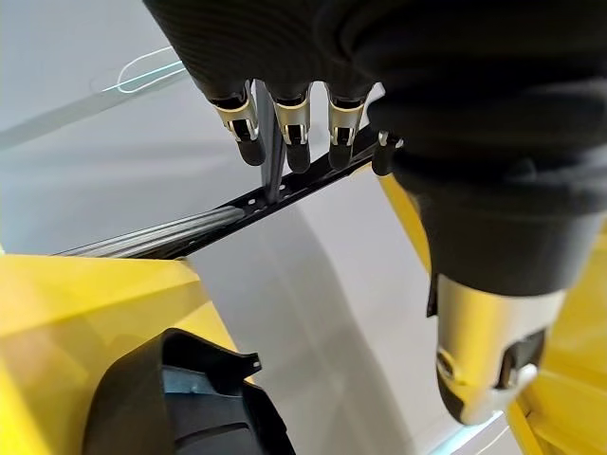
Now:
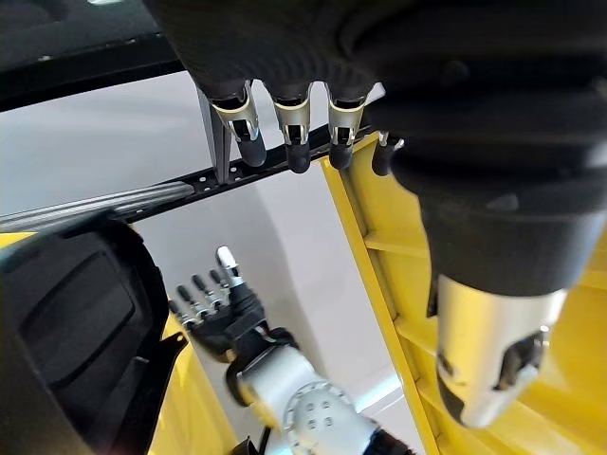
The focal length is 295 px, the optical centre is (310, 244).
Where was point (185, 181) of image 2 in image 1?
[234, 205]
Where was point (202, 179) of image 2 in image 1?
[251, 202]
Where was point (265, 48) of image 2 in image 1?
on the gripper
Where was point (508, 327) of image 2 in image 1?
on the gripper
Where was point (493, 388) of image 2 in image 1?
on the gripper
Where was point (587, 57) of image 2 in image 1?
on the gripper
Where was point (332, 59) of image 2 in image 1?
on the gripper
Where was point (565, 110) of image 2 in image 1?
on the gripper
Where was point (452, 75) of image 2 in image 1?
on the gripper
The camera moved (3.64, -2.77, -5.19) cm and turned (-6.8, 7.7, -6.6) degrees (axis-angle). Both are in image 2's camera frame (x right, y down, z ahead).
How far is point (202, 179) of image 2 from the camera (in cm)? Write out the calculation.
In image 1: (251, 202)
Lens distortion: small
Without the rotation = (251, 202) rotated by (6.8, -7.7, 6.6) degrees = (214, 154)
Disparity in y = 154 − 179 = -25 px
Pixels from centre = 154 − 244 = -90 px
Depth = (focal length × move down − pixels from centre × move ahead) / disparity = (295 × (-2.77) − (-90) × (-5.19)) / (-25) = (-817.15 − 467.1) / (-25) = -1284.25 / (-25) = 51.4 cm
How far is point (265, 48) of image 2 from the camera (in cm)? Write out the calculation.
In image 1: it moves with the camera, so can't triangulate
Depth ≈ 6.9 cm
